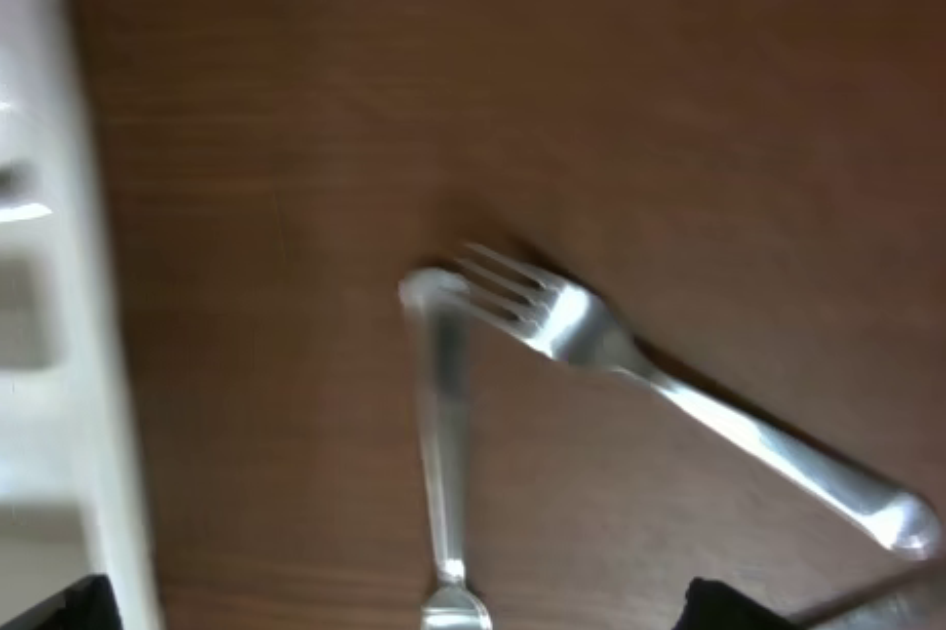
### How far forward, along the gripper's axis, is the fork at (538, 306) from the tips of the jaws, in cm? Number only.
14.8

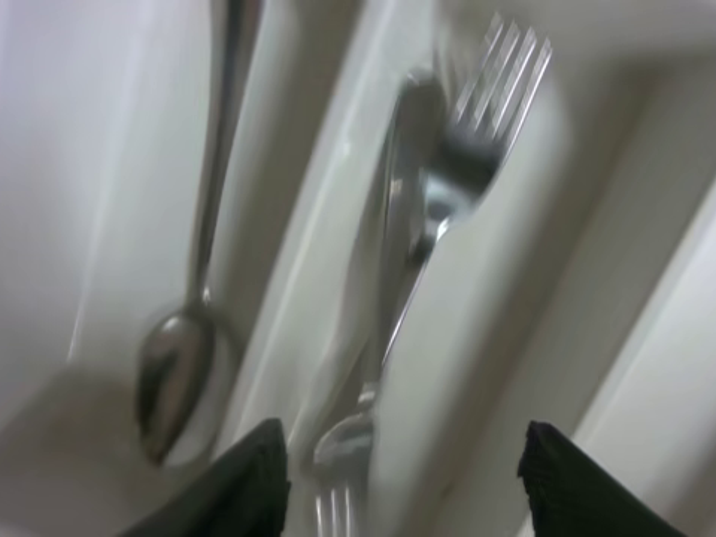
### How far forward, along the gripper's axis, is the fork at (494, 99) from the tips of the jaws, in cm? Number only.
11.0

